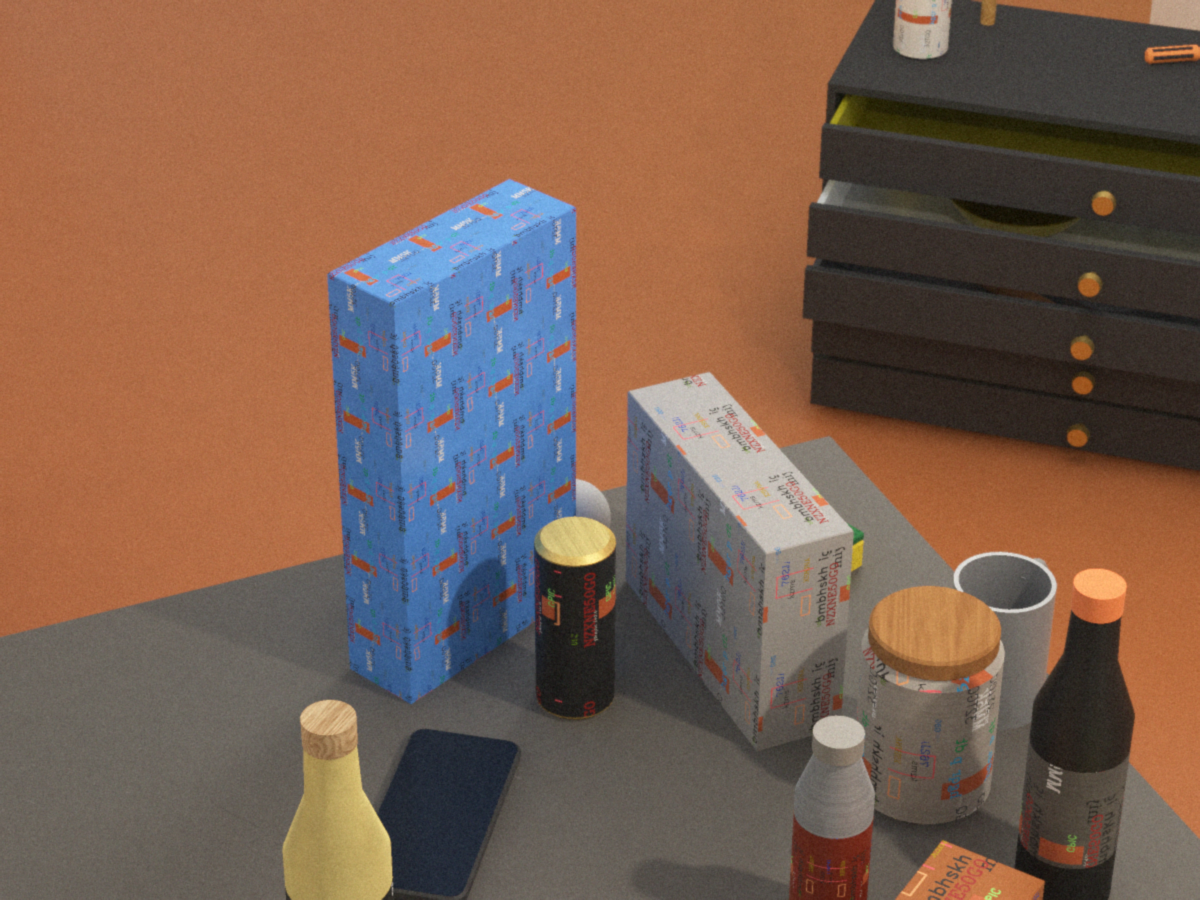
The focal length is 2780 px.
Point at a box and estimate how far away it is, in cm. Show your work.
Location: (737, 558)
Edges: (628, 410), (842, 689)
Span in pixels = √((842 - 628)² + (689 - 410)²) = 352 px
True span ≈ 24.3 cm
Depth = focal length · true span / span in pixels = 2780 · 24.3 / 352 = 191.9 cm
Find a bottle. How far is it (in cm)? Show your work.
Location: (833, 816)
Edges: (794, 806), (873, 811)
Span in pixels = √((873 - 794)² + (811 - 806)²) = 79 px
True span ≈ 4.7 cm
Depth = focal length · true span / span in pixels = 2780 · 4.7 / 79 = 165.4 cm
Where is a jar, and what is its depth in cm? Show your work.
Location: (930, 703)
Edges: (914, 823), (939, 587)
Span in pixels = √((939 - 914)² + (823 - 587)²) = 237 px
True span ≈ 15.1 cm
Depth = focal length · true span / span in pixels = 2780 · 15.1 / 237 = 177.1 cm
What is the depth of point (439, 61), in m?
4.327
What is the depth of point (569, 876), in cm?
173.2
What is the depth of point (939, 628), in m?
1.728
